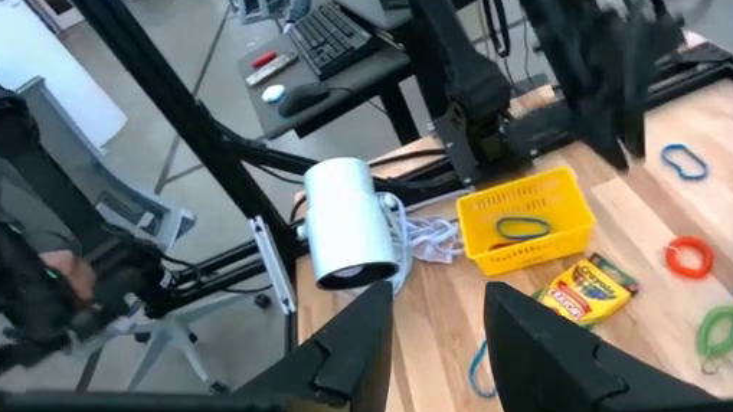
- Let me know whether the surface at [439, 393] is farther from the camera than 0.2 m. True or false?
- true
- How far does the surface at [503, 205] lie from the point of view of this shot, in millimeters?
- about 638 mm
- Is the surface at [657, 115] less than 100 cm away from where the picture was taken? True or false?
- true
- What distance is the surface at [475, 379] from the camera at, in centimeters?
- about 50.3 cm
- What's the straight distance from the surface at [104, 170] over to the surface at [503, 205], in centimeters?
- about 151.8 cm
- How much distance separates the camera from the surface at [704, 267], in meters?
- about 0.480 m
